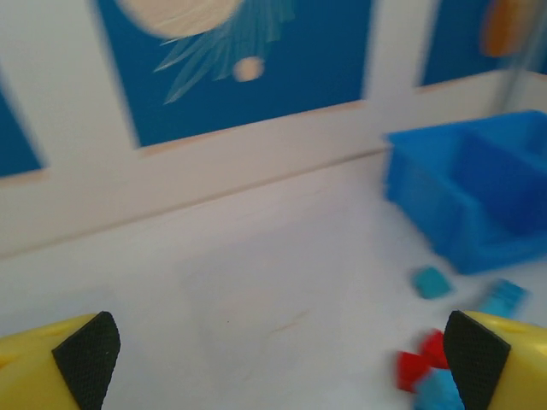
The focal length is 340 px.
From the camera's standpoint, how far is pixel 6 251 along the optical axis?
51.6 centimetres

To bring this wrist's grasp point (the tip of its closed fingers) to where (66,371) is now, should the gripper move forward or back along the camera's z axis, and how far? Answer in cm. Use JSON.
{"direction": "back", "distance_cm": 2.0}

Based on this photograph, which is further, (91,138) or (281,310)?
(91,138)

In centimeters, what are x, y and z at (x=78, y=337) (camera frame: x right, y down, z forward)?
(-4.6, 3.1, 7.8)

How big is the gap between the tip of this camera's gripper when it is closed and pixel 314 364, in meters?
0.305

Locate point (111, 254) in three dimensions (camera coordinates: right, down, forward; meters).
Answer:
(-0.248, 0.077, 0.511)

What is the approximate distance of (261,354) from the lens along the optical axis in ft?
1.227

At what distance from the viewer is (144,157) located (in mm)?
524

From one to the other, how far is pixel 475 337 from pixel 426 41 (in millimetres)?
682

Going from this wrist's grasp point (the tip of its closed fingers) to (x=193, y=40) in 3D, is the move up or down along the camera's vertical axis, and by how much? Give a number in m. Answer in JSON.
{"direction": "up", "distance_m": 0.262}

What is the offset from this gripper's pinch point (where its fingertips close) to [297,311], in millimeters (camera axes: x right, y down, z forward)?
(28, 98, 323)

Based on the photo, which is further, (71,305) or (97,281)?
(97,281)

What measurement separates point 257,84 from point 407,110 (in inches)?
13.57

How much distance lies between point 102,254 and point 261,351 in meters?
0.299

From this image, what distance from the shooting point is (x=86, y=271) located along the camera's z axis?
0.486 m

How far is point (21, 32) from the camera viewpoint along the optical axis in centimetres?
38.5

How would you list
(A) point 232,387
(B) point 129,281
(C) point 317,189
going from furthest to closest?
(C) point 317,189 → (B) point 129,281 → (A) point 232,387

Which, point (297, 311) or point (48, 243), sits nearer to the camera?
point (297, 311)

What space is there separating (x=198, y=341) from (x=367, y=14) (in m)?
0.553

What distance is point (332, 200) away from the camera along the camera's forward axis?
23.36 inches

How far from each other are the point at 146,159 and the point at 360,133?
0.411m

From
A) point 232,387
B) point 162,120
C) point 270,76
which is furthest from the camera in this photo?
point 270,76

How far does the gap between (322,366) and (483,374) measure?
31.3 centimetres

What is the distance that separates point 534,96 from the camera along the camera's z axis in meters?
0.734

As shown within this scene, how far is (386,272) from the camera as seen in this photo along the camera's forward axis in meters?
0.458

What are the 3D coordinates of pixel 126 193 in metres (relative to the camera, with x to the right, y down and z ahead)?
(-0.240, -0.018, 0.544)

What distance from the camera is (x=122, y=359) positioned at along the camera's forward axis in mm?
377
